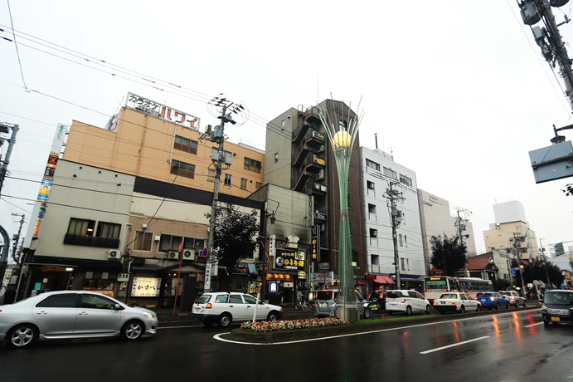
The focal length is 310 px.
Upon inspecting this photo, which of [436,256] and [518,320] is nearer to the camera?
[518,320]

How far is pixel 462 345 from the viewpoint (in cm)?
966

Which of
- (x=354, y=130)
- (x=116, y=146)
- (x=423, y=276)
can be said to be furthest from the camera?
(x=423, y=276)

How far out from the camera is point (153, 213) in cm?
2722

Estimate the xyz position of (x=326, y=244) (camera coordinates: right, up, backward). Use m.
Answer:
(4.94, -6.56, -37.83)

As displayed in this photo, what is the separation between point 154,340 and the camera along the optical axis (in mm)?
10642

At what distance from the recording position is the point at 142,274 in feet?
83.5

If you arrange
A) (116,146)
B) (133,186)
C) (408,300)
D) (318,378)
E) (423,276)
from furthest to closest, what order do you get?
(423,276) > (116,146) > (133,186) > (408,300) > (318,378)

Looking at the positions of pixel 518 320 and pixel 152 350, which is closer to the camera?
pixel 152 350

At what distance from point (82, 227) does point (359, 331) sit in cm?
2258

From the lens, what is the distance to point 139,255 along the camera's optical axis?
2567cm

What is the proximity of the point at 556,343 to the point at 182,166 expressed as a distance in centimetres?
3630

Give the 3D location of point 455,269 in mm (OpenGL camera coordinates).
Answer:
(25278, -11675, -45158)

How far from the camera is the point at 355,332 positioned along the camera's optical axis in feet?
41.5

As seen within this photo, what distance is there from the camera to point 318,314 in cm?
2095

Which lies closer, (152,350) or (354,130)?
(152,350)

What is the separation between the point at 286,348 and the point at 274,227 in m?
24.2

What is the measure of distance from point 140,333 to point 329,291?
1329 centimetres

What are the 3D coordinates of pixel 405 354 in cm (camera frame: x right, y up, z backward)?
(329, -447, -834)

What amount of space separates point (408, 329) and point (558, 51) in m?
12.2

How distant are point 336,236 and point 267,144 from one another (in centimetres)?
1826

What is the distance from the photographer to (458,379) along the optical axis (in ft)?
19.7

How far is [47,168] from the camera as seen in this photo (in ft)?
112
